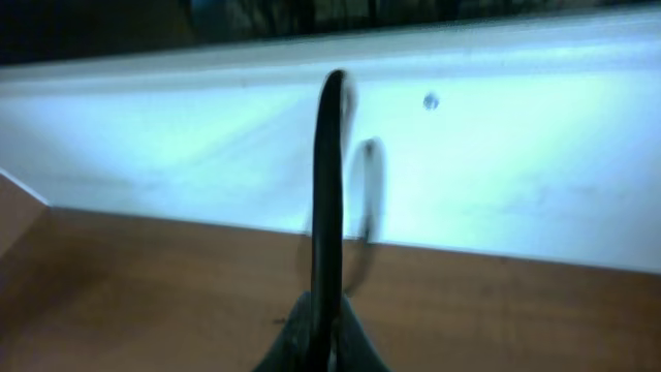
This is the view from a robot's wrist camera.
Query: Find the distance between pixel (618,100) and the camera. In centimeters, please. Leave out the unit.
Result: 29.7
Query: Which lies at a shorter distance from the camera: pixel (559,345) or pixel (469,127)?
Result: pixel (469,127)
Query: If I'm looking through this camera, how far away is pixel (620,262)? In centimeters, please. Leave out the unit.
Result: 50.2
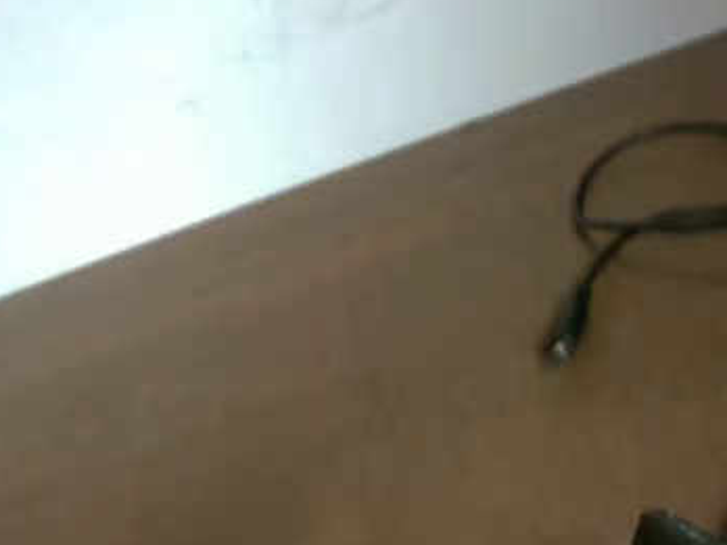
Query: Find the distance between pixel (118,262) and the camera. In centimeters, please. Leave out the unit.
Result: 58.0
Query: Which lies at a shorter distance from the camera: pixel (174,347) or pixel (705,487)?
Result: pixel (705,487)
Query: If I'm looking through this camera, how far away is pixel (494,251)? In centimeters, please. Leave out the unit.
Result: 43.6
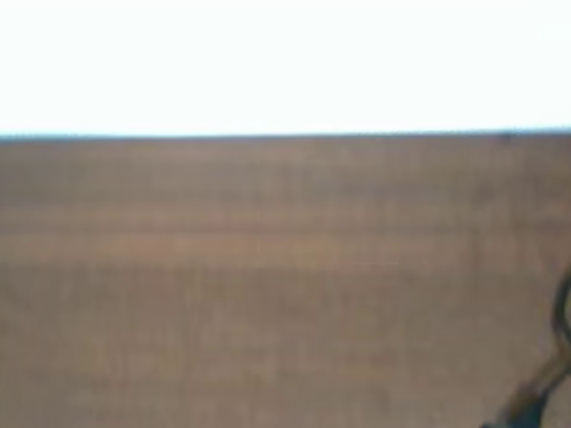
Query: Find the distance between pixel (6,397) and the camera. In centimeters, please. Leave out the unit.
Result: 46.5
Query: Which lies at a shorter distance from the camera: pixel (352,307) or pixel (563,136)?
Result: pixel (352,307)
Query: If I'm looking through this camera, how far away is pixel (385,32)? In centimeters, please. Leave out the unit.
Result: 48.7
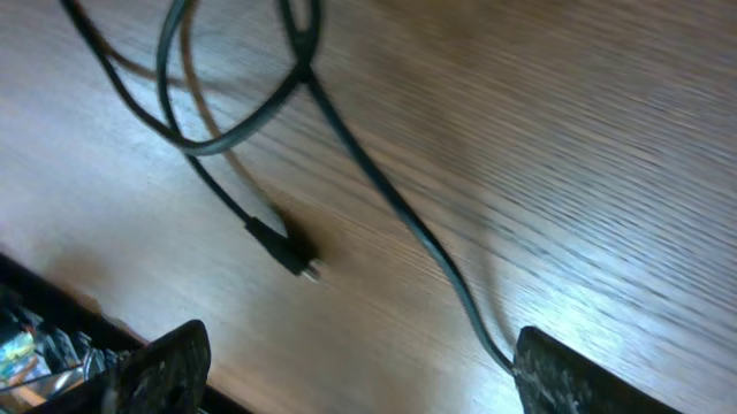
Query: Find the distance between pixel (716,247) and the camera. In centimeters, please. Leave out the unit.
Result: 14.0
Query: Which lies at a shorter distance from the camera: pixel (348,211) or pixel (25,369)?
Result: pixel (348,211)
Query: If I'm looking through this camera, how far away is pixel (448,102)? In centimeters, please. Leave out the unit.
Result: 15.3
